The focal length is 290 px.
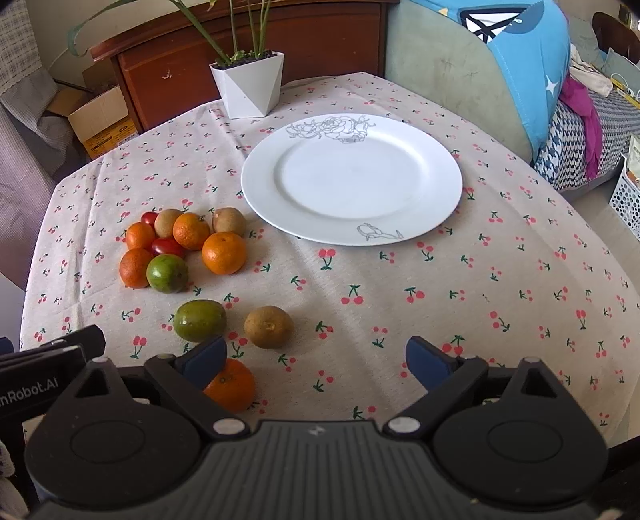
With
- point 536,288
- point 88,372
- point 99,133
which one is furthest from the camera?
point 99,133

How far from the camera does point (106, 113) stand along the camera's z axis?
402mm

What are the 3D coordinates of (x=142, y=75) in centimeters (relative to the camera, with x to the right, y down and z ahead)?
(-24.9, -28.0, 30.8)

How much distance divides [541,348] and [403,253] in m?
0.131

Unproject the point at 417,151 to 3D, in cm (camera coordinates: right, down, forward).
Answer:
(10.5, -12.0, 27.7)

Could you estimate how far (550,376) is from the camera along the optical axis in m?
0.064

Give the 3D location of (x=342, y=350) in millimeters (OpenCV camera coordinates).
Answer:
(16, 49, 177)

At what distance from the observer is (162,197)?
274mm

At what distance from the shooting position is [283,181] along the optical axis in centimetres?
26.4

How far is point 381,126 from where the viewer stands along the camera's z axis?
30.4 cm

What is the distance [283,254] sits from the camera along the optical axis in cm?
22.1

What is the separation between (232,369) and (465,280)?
169mm

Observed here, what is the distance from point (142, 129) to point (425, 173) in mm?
420

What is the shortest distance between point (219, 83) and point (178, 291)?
0.296 metres

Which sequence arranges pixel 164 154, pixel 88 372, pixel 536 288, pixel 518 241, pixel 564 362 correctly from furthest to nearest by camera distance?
pixel 164 154
pixel 518 241
pixel 536 288
pixel 564 362
pixel 88 372

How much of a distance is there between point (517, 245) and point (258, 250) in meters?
0.217

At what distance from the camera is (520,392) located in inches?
2.40

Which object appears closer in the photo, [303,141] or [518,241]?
[518,241]

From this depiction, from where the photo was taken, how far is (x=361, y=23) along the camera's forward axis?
0.376 m

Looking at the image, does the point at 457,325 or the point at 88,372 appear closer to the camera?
the point at 88,372

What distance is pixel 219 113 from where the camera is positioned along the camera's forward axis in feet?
1.273

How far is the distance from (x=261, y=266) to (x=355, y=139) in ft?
0.599
